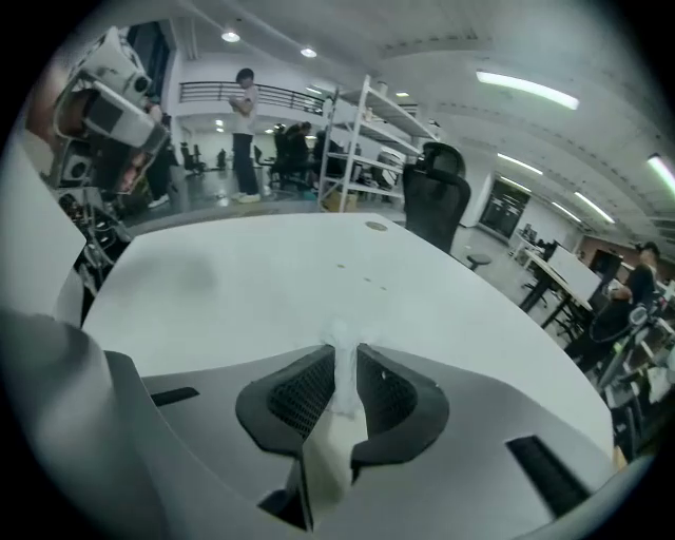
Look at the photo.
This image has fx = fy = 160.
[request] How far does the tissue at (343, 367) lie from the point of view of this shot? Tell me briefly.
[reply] That's 4.4 inches.
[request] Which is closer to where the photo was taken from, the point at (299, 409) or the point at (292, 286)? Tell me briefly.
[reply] That's the point at (299, 409).
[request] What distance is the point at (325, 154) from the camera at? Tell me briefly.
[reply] About 78.8 inches.
